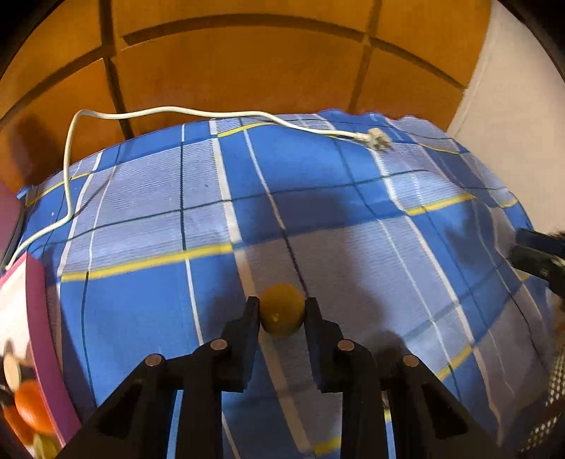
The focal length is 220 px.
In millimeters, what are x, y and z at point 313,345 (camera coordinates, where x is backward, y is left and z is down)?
(-83, -13, 41)

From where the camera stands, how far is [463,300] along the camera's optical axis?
0.504ft

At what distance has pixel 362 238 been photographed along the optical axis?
18.0cm

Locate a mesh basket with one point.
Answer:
(551,406)

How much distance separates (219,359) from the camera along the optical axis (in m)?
0.070

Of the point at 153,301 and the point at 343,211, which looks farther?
the point at 343,211

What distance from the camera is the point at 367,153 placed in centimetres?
22.2

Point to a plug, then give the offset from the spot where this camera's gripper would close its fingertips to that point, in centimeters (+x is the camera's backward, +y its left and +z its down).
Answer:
(377, 137), offset (-11.9, -13.2, -18.3)

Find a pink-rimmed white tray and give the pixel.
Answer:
[39,335]

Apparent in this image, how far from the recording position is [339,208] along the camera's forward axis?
19.5 centimetres

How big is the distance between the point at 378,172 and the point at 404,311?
153mm

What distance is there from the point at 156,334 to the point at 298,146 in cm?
22.6

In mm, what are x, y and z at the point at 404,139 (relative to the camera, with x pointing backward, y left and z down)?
(-308, -220, -190)

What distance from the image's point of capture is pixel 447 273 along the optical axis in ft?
0.558

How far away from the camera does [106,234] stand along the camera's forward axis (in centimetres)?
14.9

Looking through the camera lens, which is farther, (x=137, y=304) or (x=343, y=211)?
(x=343, y=211)

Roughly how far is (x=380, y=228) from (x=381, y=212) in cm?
2.4

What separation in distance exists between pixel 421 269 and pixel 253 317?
0.159m

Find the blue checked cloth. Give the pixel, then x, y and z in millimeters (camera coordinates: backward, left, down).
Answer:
(141, 317), at (-122, 96, 49)

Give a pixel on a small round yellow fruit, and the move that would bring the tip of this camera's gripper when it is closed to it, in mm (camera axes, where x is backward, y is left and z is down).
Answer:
(282, 314), offset (25, -1, -1)

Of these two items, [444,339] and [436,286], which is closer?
[444,339]

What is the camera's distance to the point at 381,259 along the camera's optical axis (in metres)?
0.170
